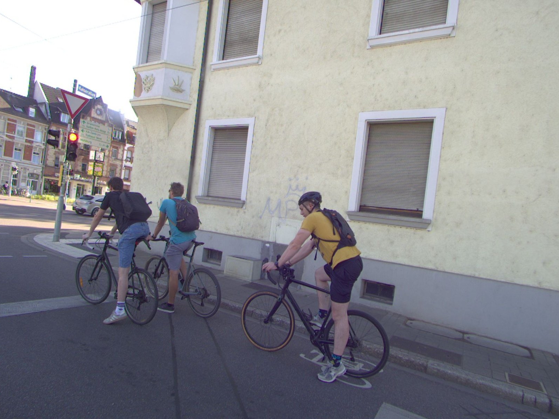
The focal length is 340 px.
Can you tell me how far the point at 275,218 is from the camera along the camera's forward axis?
7706 millimetres

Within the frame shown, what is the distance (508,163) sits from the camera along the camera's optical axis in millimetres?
5722

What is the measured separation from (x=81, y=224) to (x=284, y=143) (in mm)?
13659

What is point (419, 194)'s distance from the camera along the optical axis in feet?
21.2

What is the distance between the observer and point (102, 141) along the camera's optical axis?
10778 millimetres

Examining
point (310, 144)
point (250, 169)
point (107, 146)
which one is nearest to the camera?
point (310, 144)

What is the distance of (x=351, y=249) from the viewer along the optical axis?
11.9 ft

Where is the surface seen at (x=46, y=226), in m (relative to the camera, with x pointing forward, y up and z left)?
(13.81, -0.67, 9.62)

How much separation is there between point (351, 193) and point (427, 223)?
59.1 inches

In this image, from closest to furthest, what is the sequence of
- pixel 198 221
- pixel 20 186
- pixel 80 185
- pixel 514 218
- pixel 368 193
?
pixel 198 221, pixel 514 218, pixel 368 193, pixel 20 186, pixel 80 185

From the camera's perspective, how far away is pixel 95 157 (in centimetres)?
3242

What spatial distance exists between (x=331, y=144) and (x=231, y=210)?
282 cm

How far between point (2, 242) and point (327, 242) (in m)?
9.41

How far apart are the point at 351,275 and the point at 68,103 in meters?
9.98

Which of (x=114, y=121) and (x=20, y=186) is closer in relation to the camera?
(x=20, y=186)

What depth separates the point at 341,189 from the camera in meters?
7.04

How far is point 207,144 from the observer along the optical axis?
885 cm

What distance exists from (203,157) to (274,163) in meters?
2.13

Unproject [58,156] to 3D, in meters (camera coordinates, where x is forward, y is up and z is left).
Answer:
(55.00, 8.28, 36.13)

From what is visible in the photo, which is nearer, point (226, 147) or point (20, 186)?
point (226, 147)

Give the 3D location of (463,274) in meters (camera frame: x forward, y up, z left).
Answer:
(5.90, -1.05, -3.09)

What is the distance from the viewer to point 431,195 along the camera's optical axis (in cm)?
621

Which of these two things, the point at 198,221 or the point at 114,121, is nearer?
the point at 198,221
